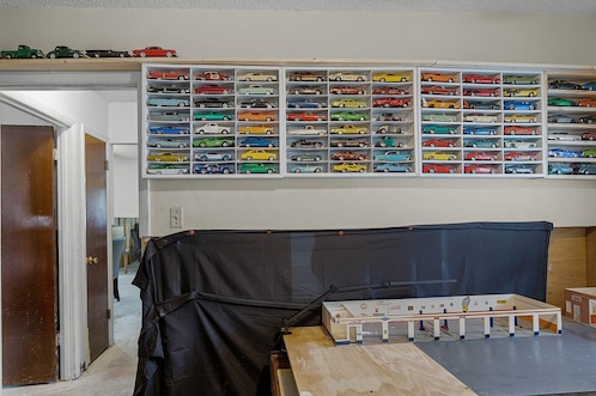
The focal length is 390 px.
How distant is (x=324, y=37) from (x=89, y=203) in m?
2.38

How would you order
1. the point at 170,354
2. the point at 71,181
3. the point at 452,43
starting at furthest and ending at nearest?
the point at 71,181 → the point at 452,43 → the point at 170,354

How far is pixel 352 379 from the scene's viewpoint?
1.46 metres

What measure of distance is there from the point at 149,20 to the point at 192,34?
26cm

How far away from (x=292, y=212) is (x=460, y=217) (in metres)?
1.02

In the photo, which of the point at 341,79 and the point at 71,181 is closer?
the point at 341,79

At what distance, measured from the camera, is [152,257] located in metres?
2.07

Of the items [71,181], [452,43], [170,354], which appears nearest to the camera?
[170,354]

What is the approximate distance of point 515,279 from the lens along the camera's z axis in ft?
7.90

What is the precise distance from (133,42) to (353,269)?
185 cm

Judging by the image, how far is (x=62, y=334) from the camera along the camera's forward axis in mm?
2883

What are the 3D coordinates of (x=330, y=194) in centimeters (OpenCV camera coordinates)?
(19, -2, 233)

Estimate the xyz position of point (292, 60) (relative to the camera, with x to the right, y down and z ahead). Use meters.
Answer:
(-0.04, -0.75, 2.18)

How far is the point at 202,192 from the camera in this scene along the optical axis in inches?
88.2

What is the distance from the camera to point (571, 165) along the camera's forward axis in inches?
97.0

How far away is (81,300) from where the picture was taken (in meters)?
3.06

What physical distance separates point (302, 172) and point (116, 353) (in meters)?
2.70

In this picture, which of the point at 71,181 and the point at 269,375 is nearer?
the point at 269,375

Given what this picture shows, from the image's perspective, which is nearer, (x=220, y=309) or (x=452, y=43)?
(x=220, y=309)

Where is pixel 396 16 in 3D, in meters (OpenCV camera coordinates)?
(0.59, -1.10, 2.47)

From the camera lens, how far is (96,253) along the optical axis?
3375 mm

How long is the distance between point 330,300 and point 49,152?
7.97 ft

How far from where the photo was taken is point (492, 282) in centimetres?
238
